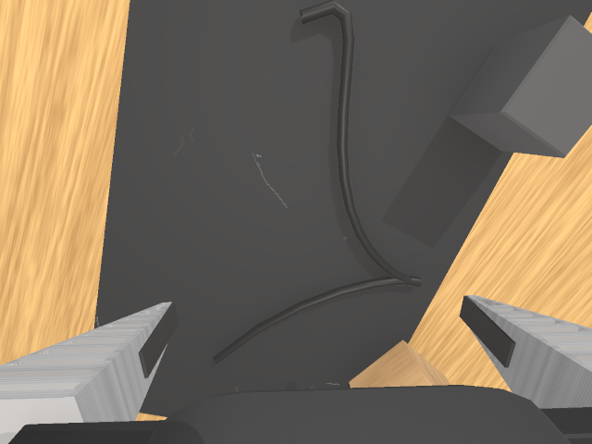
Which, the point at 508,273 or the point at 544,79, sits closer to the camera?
the point at 544,79

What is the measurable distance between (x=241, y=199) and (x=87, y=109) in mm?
91

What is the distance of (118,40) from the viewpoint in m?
0.134

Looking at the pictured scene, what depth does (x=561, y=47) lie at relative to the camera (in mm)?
107

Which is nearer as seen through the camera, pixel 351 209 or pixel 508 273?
pixel 351 209

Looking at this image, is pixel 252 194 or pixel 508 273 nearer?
pixel 252 194

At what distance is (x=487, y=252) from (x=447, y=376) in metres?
0.109

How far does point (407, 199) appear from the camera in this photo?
166 mm

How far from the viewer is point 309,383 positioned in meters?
0.210

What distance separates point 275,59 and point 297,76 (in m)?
0.013

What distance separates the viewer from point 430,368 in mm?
199

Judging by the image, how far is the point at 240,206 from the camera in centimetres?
16.2

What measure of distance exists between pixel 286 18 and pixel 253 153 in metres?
0.066

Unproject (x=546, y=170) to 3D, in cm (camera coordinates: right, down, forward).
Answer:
(15.1, -3.1, 16.7)

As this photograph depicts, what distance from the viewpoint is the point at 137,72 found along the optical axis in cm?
13.7

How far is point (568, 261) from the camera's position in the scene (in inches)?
7.45

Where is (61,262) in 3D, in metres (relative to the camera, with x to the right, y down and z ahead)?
(-0.145, 0.025, 0.171)
